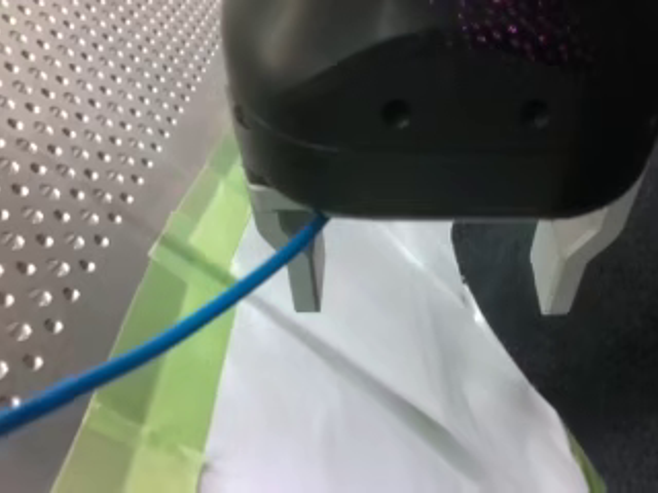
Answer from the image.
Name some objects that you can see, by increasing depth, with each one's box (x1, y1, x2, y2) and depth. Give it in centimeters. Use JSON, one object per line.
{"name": "green tape", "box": [53, 136, 249, 493], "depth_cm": 24.8}
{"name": "white paper sheet", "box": [202, 220, 588, 493], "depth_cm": 43.0}

